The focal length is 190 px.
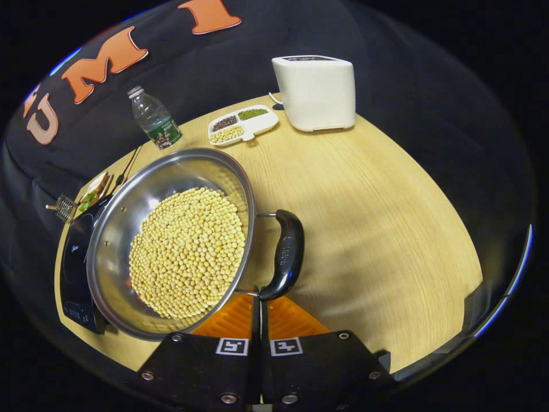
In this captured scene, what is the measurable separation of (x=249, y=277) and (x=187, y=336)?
4.75 inches

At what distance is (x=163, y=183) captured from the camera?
0.248m

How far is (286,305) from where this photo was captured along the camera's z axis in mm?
106

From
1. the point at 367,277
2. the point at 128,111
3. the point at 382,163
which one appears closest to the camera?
the point at 367,277

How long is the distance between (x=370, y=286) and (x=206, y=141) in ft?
1.382

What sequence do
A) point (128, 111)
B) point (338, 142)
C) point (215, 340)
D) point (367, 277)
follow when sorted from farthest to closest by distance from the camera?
1. point (128, 111)
2. point (338, 142)
3. point (367, 277)
4. point (215, 340)

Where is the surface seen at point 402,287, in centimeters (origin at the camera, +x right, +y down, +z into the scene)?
(13.1, 8.9, 13.1)

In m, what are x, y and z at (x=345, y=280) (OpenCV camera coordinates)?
(0.069, 0.079, 0.153)

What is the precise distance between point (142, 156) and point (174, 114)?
216 mm

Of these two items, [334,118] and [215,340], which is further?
[334,118]

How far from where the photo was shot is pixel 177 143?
295 millimetres

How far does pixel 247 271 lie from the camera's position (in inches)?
7.03

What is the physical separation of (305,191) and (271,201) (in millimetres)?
45

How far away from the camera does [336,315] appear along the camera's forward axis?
0.133 meters

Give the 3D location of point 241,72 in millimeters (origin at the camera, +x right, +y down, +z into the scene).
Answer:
(-94, -499, 438)

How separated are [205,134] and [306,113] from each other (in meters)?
0.262

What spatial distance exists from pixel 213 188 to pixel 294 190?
10.9 cm

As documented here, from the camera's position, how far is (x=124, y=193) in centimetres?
22.4

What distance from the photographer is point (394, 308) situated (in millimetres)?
121

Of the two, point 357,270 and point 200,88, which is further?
point 200,88

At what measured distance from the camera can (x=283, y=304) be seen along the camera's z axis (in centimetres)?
10.8

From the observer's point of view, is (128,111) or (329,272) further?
(128,111)

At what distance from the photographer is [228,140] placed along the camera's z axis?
312mm
